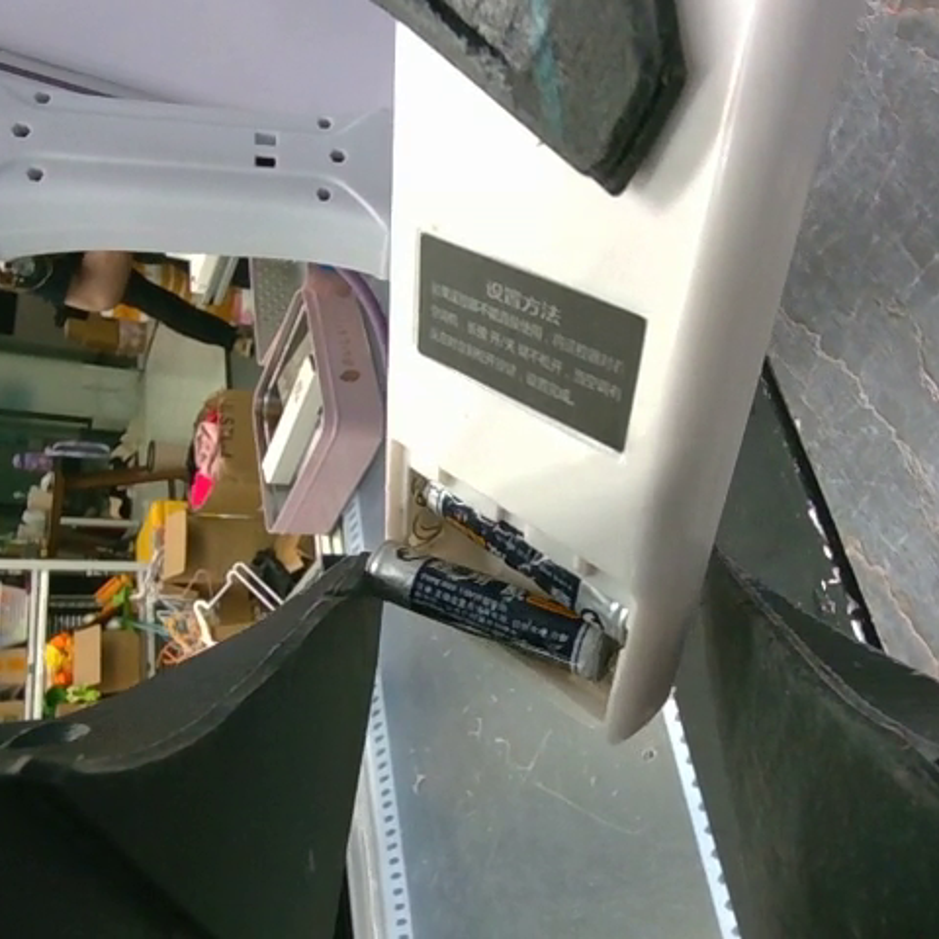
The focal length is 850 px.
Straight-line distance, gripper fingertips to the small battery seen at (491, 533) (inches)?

1.1in

